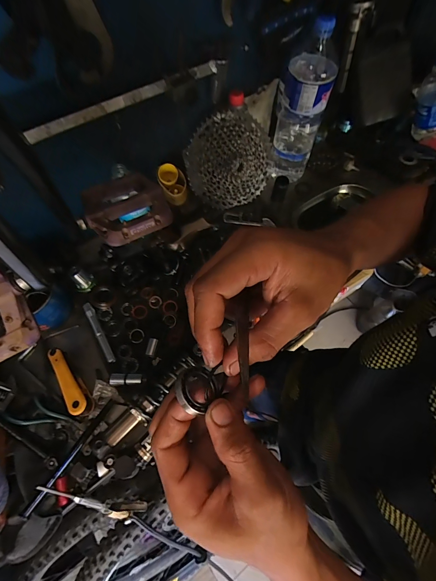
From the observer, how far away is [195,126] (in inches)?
23.10

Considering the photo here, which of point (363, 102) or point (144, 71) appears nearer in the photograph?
point (144, 71)

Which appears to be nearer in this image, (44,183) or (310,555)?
(310,555)

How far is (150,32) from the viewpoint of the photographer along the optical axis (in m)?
0.465

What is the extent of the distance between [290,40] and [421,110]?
1.080ft

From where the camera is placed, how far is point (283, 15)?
0.557m

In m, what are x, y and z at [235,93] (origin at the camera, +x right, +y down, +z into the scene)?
(0.035, -0.399, 0.594)

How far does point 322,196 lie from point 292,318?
59.8 cm

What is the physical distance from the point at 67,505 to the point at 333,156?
0.909 metres

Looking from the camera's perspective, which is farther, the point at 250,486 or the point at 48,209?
the point at 48,209

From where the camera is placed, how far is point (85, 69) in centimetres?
41.4

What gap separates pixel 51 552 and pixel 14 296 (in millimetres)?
661

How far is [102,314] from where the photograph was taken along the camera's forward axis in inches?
22.96

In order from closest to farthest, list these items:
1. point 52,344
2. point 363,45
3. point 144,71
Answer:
1. point 144,71
2. point 52,344
3. point 363,45

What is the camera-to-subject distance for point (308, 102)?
554 mm

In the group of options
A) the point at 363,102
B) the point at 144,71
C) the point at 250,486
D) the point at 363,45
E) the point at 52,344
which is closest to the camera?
the point at 250,486

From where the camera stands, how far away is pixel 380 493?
270 millimetres

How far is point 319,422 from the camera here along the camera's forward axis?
0.359 m

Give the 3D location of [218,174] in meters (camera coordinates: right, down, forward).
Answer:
(0.001, -0.249, 0.627)

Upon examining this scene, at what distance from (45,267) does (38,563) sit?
1.988 ft

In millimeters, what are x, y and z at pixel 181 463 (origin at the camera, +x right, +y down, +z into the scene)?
(-24, 111, 188)

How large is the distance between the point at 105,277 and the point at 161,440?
48.5 centimetres

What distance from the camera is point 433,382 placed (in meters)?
0.230
